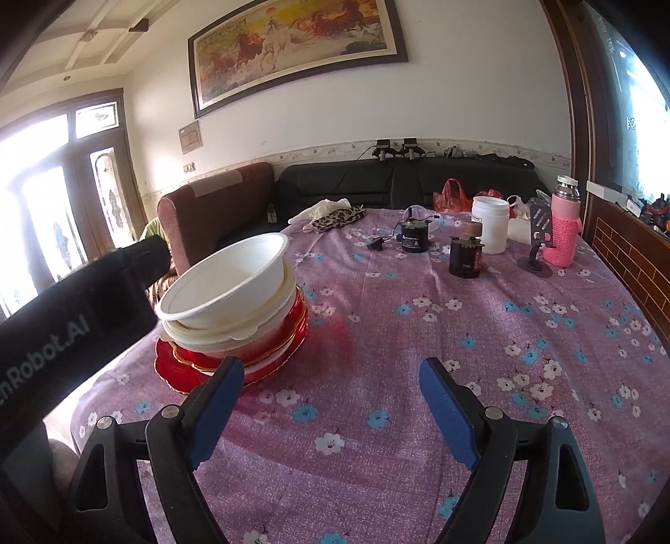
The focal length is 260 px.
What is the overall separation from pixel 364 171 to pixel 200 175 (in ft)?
5.582

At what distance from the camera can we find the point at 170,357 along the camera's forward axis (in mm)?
269

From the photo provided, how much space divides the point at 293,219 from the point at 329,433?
2.188ft

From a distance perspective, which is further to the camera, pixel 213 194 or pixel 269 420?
pixel 213 194

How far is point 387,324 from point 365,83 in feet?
5.798

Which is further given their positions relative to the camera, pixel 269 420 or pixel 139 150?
pixel 139 150

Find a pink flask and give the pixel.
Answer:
[563,226]

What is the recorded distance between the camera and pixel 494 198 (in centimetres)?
45.6

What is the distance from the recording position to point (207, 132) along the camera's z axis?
1.870m

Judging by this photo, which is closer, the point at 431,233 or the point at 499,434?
the point at 499,434

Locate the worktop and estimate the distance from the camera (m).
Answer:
[418,327], 0.314 m

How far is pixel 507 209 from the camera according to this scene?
40.5 cm

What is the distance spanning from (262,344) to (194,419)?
150 mm

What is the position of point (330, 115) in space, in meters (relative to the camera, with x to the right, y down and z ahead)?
(-0.004, -1.243, 1.539)

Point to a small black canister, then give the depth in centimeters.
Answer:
(465, 255), 37.5 centimeters

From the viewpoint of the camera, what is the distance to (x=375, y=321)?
33.9 centimetres

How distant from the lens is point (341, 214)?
699 mm

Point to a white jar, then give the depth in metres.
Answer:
(490,223), 0.426 metres

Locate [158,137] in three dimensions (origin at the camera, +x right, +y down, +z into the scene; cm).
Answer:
(-193.8, -170.6, 202.0)

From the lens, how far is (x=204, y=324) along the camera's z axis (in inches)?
7.37

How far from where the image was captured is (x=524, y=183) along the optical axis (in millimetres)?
1109
